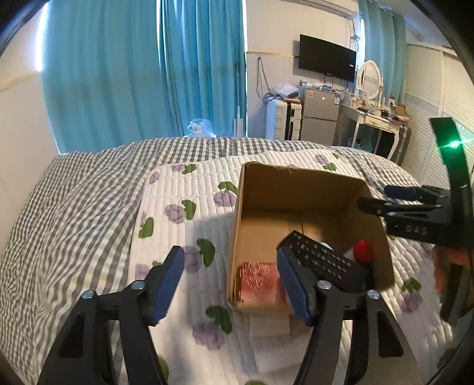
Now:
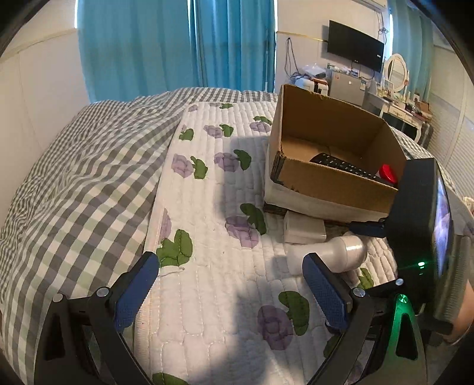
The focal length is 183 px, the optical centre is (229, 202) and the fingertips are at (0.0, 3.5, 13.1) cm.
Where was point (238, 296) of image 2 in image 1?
out of view
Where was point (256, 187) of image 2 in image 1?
[220, 284]
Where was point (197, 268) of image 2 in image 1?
out of view
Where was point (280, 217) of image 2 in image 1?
[246, 313]
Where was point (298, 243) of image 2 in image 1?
[263, 340]
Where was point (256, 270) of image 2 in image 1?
[224, 367]
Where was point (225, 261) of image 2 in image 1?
[195, 369]
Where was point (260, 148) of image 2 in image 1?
[224, 232]
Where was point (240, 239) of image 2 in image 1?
[208, 344]
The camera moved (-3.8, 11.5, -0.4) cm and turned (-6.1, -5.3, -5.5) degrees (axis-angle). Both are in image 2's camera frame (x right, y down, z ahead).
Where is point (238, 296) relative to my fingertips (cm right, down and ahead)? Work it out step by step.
Same point in image 1: out of view, so can't triangulate
Depth ≈ 14.4 cm
Right of the camera ≈ 0.8 cm
Down from the camera ≈ 8.1 cm
Offset = (right, down, depth) − fingertips = (0.8, 8.1, 14.4) − (0.0, 3.5, 13.1) = (0.8, 4.6, 1.3) cm
Between the fingers? no
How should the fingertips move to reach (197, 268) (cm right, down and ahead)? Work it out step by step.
Same point in image 1: out of view, so can't triangulate
Depth ≈ 13.1 cm
Right of the camera ≈ -2.5 cm
Down from the camera ≈ 5.0 cm
Offset = (right, down, depth) − fingertips = (-2.5, 5.0, 13.1) − (0.0, 3.5, 13.1) = (-2.5, 1.5, 0.0) cm
Between the fingers? maybe
